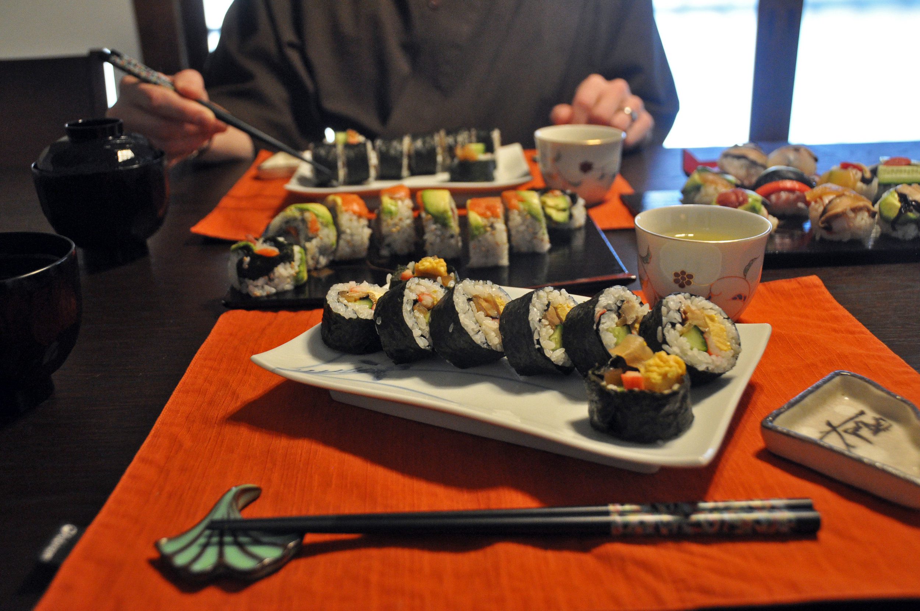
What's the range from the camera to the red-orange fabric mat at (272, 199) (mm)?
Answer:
Approximately 697 mm.
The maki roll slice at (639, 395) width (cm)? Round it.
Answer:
The maki roll slice at (639, 395): about 4 cm.
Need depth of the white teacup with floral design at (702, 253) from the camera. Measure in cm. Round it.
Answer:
Somewhere near 44 cm.
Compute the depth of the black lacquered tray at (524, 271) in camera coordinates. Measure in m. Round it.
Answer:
It's roughly 0.55 m from the lens.
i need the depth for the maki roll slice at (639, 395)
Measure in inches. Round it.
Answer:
Close to 13 in.
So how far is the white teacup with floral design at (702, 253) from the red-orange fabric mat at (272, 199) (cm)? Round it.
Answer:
Looks like 38 cm.
